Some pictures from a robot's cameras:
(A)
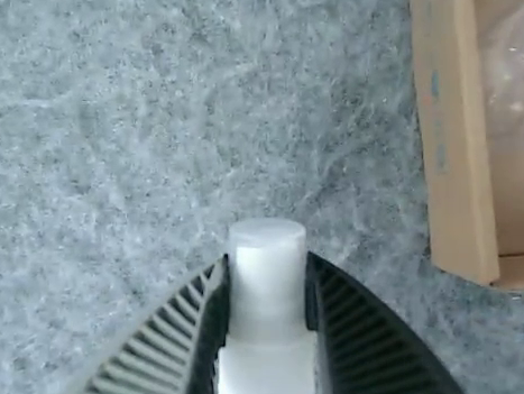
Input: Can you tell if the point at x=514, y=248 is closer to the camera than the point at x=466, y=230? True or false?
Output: False.
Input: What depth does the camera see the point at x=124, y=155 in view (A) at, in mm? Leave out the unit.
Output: 186
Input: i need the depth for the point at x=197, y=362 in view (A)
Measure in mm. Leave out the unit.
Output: 96
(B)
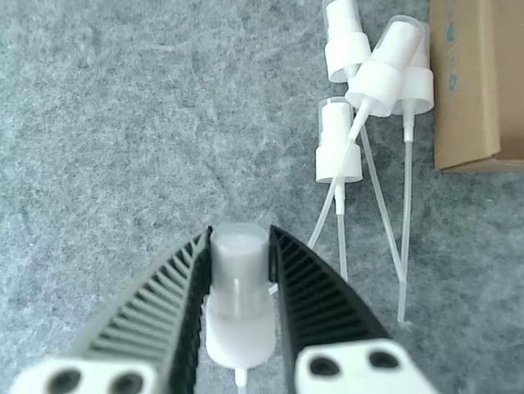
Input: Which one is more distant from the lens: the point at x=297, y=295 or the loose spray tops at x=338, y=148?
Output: loose spray tops at x=338, y=148
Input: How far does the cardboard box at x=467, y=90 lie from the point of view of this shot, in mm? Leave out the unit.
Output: 150
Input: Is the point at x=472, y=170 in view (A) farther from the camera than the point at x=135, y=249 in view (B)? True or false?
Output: False.
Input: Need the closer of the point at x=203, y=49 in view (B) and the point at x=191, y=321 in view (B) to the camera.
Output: point at x=191, y=321 in view (B)
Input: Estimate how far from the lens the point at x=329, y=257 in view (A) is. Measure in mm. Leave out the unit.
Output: 178
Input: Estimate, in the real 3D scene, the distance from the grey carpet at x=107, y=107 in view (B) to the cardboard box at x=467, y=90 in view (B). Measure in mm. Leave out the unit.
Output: 176
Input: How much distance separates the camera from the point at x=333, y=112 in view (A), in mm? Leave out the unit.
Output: 180
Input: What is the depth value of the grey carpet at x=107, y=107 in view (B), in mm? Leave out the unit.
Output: 202
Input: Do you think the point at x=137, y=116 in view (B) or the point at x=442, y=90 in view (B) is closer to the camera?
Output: point at x=442, y=90 in view (B)
